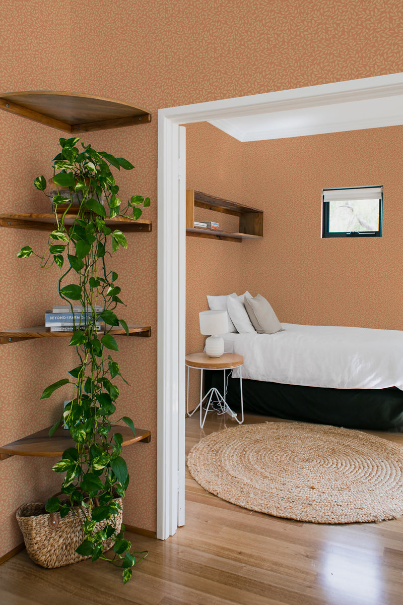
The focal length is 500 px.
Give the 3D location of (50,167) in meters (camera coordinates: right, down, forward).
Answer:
(-0.75, -0.67, 2.47)

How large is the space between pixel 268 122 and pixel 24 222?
12.7 feet

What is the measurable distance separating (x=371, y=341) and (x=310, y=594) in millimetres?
2501

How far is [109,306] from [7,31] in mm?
1313

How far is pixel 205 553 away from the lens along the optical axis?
7.57ft

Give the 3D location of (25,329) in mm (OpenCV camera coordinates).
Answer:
(-810, 126, 2287)

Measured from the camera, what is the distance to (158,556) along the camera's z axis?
2.27 meters

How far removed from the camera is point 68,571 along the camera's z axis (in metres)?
2.16

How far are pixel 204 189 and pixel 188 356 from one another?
65.9 inches

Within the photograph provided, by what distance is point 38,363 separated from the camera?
2.45 m

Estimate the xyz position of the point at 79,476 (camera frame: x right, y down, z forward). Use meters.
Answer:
(-0.58, 0.83, 2.36)

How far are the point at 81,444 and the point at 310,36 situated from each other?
6.36ft

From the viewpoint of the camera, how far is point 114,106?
86.1 inches

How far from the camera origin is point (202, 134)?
4.72 meters

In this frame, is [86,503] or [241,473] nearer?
[86,503]

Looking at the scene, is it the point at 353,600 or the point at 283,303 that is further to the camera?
the point at 283,303

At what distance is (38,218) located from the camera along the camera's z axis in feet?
6.98

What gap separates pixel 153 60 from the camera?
233cm

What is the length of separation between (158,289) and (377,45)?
1.35 meters

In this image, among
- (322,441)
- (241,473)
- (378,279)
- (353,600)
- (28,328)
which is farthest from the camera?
(378,279)

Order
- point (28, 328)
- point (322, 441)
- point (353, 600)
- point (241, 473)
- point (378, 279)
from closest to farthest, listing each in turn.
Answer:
point (353, 600)
point (28, 328)
point (241, 473)
point (322, 441)
point (378, 279)

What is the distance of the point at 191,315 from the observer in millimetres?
4562

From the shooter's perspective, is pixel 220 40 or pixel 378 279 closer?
pixel 220 40
